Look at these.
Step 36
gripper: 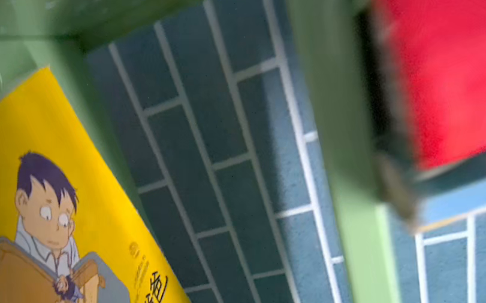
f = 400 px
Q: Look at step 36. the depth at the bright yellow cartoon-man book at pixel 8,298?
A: 14.6 centimeters
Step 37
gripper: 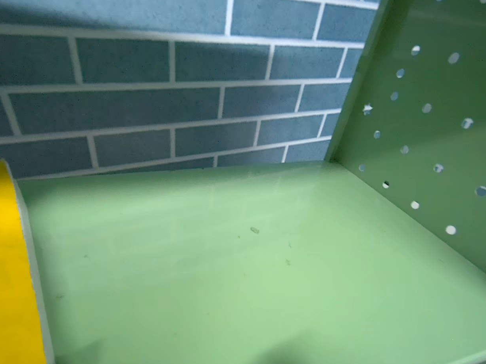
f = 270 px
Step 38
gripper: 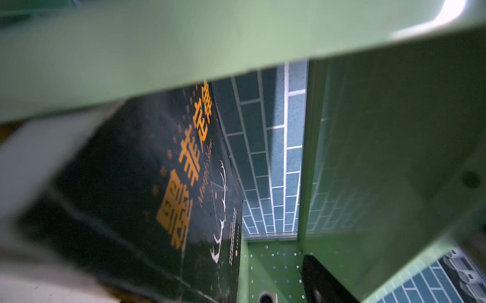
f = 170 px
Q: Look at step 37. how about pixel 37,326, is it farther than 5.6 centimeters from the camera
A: Yes
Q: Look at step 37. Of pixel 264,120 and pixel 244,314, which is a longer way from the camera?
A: Pixel 264,120
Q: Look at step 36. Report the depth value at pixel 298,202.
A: 39.6 centimeters
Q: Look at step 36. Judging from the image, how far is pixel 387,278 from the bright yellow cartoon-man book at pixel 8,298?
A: 14.1 centimeters
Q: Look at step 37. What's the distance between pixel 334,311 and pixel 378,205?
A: 12.8 centimeters
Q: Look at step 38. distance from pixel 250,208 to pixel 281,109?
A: 40.3 centimeters
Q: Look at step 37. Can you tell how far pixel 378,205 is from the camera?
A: 24.1 centimeters
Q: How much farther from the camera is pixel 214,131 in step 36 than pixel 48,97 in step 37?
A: 12.9 centimeters
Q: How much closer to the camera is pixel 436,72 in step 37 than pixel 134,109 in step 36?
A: 13.8 centimeters
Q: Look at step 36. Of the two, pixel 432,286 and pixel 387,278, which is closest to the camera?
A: Pixel 387,278
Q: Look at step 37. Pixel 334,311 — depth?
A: 14.1 centimeters
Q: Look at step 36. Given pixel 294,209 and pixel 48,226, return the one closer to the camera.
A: Pixel 48,226
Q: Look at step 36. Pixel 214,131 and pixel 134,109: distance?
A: 7.4 centimeters
